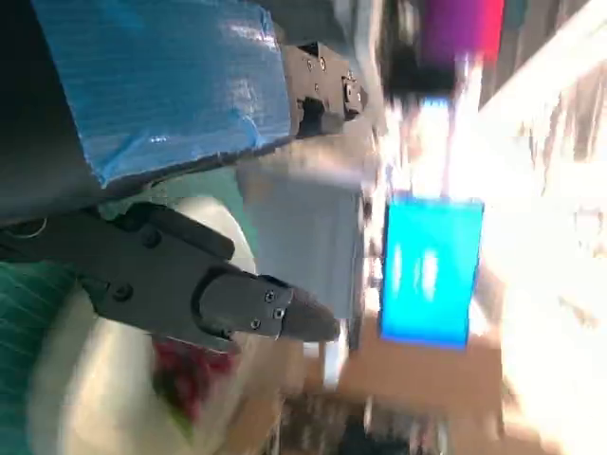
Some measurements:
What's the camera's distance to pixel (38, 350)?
~22.7 cm

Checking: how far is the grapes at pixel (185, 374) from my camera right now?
~36.8 cm

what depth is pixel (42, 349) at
~22.7 cm

